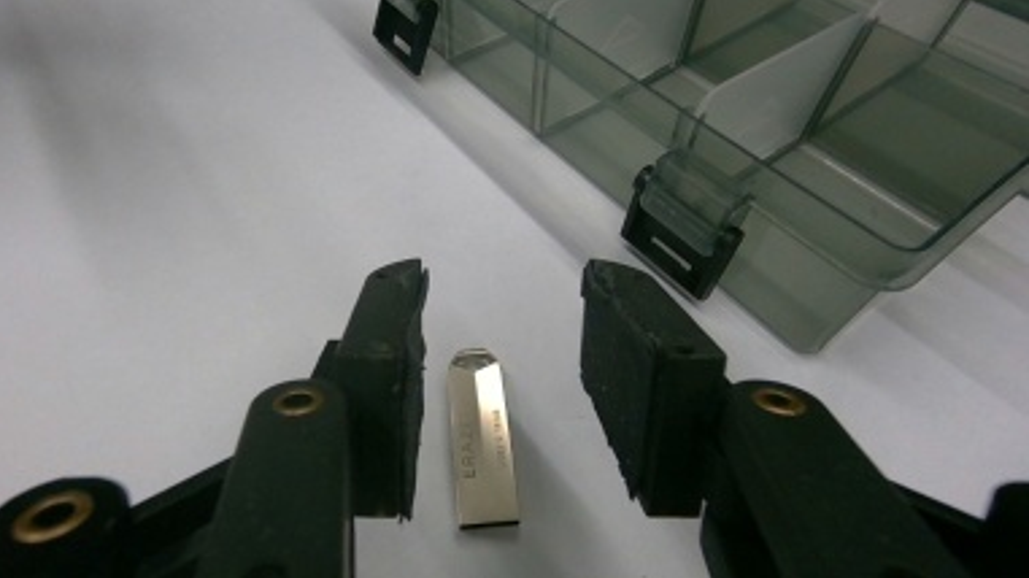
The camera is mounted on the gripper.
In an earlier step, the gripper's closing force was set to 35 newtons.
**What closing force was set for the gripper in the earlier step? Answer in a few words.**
35 newtons

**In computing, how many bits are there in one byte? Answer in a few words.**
Eight bits

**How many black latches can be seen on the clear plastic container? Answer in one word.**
Two

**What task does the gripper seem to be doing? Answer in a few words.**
Picking up a USB stick

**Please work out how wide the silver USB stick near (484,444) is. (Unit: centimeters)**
1.3 cm or so.

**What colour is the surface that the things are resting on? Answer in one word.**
White

